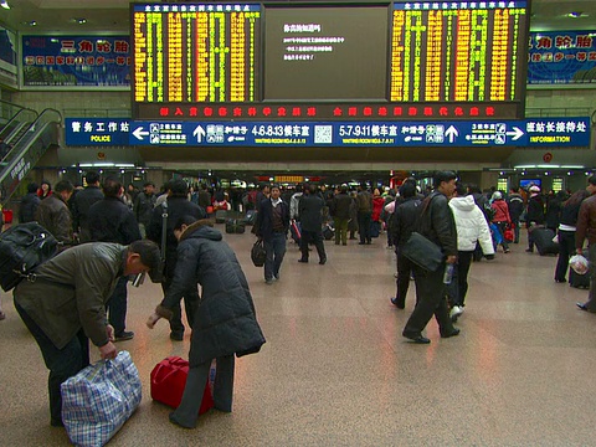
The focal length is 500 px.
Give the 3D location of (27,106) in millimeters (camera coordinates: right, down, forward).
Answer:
(-11617, -5050, 20901)

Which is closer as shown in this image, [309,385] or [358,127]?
[309,385]

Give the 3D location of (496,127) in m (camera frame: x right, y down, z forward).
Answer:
(5.74, -2.80, 14.94)

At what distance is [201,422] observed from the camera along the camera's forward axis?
3.22m

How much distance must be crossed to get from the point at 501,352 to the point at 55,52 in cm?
2209

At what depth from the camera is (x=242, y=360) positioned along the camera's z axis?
14.3 feet

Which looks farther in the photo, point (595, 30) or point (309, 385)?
point (595, 30)

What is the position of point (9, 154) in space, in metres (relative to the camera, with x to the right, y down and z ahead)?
(-9.27, -2.21, 15.56)

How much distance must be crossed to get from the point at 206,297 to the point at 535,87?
21.4m

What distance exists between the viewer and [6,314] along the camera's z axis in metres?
5.63

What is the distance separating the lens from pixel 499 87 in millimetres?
14716

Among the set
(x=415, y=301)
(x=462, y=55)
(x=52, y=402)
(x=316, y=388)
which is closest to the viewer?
(x=52, y=402)

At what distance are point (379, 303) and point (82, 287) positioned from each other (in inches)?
182

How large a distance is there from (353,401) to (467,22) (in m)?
13.5

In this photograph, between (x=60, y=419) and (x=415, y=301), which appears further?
(x=415, y=301)

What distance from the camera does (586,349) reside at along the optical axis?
491 cm

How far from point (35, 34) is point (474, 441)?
23793 mm

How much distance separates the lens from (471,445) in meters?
3.05

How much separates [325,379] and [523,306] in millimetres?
3828

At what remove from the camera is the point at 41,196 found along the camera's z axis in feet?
33.1

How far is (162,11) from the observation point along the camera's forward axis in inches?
560

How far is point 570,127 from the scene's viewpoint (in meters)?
16.1

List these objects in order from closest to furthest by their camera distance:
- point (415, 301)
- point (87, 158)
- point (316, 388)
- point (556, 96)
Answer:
1. point (316, 388)
2. point (415, 301)
3. point (87, 158)
4. point (556, 96)
